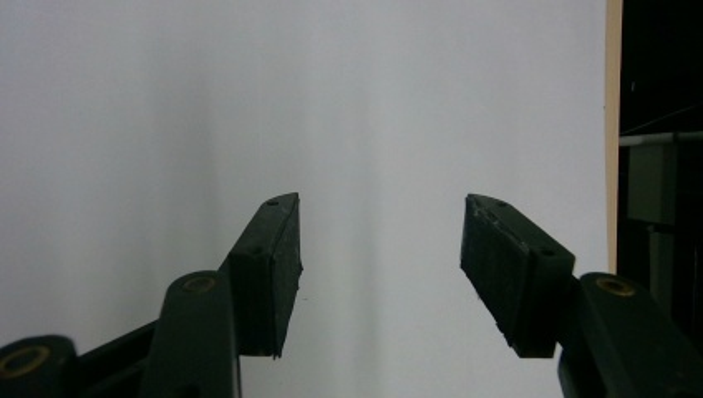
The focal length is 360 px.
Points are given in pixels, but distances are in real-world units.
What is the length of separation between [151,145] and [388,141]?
12.3 centimetres

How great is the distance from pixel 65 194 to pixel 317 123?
11.0 cm

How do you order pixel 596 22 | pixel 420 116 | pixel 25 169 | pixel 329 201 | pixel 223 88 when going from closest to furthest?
pixel 25 169
pixel 223 88
pixel 329 201
pixel 420 116
pixel 596 22

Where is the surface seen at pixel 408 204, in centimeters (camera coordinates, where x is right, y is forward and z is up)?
(3.6, 22.0, -0.3)

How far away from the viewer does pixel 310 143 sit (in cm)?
18.3

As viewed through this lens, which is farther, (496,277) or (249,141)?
(249,141)

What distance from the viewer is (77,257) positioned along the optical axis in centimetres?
13.2

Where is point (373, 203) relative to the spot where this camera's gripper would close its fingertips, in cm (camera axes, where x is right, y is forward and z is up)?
(0.5, 9.3, 0.6)

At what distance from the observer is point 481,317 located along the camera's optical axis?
261 mm

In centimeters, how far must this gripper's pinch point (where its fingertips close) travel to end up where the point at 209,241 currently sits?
8.4

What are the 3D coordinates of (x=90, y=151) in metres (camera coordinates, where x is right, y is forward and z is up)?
(-0.097, 0.133, 0.018)

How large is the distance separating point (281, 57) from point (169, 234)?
96 mm

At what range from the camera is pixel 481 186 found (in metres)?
0.260

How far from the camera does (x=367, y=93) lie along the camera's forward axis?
0.202 metres

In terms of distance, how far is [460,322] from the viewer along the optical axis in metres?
0.248

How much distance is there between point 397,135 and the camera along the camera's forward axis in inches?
8.45

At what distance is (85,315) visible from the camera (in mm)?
134

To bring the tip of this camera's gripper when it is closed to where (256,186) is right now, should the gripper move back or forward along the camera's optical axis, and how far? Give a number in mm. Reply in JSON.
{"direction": "forward", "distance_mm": 55}

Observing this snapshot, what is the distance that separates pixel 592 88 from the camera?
0.357m

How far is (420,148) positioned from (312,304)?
0.114 m

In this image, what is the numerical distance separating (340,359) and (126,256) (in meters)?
0.119

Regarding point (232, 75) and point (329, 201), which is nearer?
point (232, 75)

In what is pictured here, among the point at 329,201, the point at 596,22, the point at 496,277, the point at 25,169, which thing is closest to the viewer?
the point at 496,277

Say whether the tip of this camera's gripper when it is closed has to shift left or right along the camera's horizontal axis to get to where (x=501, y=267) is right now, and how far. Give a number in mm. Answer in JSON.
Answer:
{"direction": "right", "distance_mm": 24}

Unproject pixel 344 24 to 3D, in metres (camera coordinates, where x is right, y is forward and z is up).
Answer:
(-0.003, 0.193, 0.095)

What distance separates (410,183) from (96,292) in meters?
0.164

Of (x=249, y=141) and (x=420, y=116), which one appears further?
(x=420, y=116)
